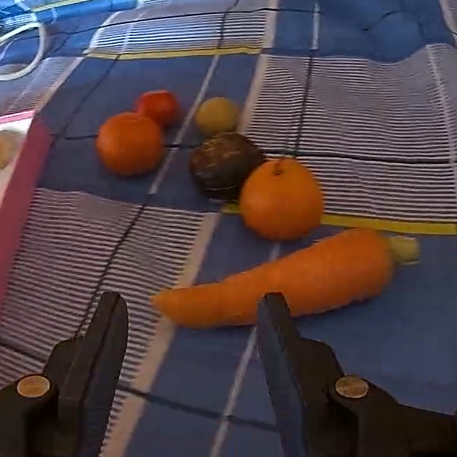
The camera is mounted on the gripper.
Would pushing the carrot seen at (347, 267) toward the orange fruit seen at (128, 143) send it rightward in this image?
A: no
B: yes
A: no
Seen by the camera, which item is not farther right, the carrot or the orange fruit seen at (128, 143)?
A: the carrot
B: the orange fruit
B: the orange fruit
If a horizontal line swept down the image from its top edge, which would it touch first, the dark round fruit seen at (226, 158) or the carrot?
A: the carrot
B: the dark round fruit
B: the dark round fruit
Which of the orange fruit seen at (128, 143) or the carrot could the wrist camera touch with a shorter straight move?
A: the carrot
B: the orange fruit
A: the carrot
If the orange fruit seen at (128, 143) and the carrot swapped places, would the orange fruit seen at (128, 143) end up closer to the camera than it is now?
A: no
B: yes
B: yes
